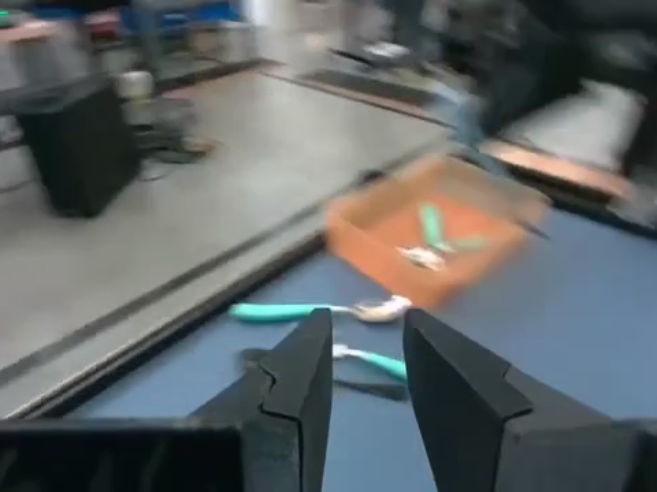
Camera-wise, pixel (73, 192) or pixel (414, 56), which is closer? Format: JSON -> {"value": "pixel (73, 192)"}
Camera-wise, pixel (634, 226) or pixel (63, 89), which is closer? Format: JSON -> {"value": "pixel (634, 226)"}
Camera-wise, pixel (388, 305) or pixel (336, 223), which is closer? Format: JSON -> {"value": "pixel (388, 305)"}
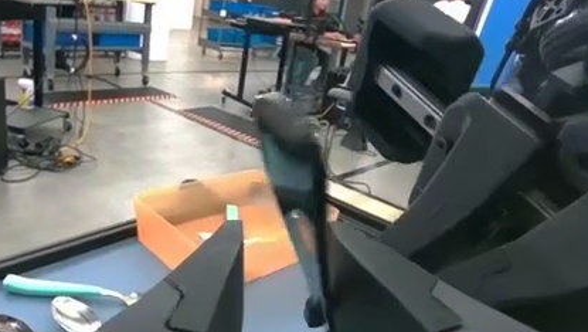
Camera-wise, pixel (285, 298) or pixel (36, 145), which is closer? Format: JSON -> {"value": "pixel (285, 298)"}
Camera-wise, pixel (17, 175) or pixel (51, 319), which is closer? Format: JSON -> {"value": "pixel (51, 319)"}
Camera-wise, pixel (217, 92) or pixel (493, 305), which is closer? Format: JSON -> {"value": "pixel (493, 305)"}
